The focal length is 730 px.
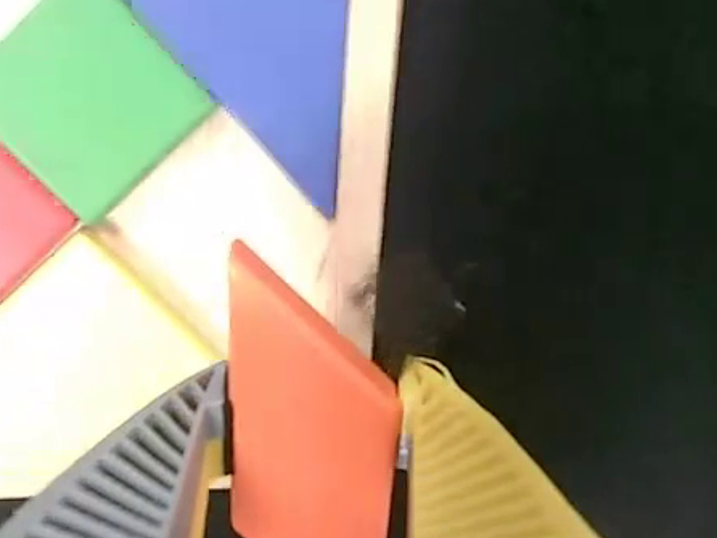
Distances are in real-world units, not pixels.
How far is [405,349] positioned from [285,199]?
0.04 meters

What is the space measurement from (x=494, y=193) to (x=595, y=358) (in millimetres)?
50

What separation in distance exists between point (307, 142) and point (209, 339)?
0.05 m

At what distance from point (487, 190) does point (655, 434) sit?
7.9cm

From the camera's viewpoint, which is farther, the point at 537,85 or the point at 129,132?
the point at 537,85

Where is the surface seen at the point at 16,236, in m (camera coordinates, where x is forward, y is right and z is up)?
(0.137, -0.066, 0.006)

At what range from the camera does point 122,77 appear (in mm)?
136

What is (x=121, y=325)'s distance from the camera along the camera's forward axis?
0.15 meters

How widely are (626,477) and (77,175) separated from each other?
15.2 cm

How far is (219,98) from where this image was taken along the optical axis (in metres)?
0.14

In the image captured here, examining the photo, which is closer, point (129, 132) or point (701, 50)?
point (129, 132)

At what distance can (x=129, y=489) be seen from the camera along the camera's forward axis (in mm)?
94

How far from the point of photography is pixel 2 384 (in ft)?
0.48

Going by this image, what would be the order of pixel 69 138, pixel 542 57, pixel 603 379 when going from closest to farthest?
pixel 69 138 < pixel 542 57 < pixel 603 379

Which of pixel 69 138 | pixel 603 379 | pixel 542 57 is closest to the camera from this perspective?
pixel 69 138

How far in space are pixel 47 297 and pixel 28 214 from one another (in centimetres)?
1.9

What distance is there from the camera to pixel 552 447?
0.19m

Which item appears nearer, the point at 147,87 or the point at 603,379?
the point at 147,87

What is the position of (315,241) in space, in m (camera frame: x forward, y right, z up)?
(0.157, -0.009, 0.006)

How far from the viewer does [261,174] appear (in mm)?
151

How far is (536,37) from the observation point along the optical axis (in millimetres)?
158

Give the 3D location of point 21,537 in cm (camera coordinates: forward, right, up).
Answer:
(8.3, -4.0, -3.2)

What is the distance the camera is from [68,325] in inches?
5.83
